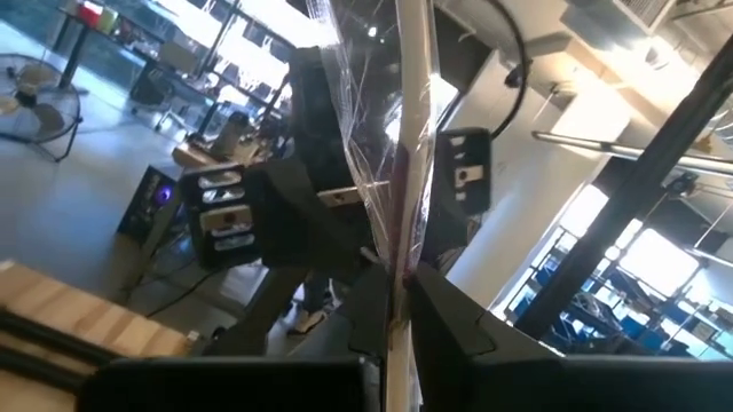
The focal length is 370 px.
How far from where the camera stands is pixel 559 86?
14.311 feet

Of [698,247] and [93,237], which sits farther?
[698,247]

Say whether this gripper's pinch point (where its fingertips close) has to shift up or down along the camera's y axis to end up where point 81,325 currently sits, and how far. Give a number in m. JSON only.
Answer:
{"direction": "down", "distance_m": 0.170}

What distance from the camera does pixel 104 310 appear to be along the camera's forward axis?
2.135 ft

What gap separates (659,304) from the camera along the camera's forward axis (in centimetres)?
462.4

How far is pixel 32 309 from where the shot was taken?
22.49 inches

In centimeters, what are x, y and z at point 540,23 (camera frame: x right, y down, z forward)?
(171.0, -186.2, 367.3)

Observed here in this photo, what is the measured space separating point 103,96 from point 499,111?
445.1 cm

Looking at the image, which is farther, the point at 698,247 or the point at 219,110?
the point at 698,247

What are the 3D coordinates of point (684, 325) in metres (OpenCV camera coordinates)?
(3.837, 1.414, 4.459)

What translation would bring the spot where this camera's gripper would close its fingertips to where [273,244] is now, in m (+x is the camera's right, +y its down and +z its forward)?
(-0.061, -0.001, 0.086)

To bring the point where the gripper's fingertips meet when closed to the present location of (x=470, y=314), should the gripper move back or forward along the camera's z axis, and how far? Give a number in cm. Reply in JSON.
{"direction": "back", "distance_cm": 3.7}

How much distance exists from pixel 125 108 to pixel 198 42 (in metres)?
1.114

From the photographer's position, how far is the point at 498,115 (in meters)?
4.613

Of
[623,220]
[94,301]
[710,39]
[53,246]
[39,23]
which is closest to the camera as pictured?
[623,220]

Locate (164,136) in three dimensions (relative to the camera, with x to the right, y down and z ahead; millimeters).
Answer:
(-2343, -833, 4217)

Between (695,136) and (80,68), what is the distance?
4.745 metres

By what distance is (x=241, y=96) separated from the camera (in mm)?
3860

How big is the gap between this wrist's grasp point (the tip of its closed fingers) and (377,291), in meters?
0.027

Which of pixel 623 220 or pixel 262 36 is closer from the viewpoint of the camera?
pixel 623 220

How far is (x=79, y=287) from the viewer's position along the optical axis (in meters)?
1.708

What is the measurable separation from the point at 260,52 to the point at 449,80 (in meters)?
2.321

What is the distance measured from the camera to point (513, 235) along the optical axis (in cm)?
461.0

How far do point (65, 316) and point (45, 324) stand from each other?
5.0 centimetres

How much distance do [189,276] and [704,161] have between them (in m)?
3.453

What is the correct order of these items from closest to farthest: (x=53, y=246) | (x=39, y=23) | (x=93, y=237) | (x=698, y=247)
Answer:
(x=53, y=246) → (x=93, y=237) → (x=39, y=23) → (x=698, y=247)

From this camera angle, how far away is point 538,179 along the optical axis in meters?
4.514
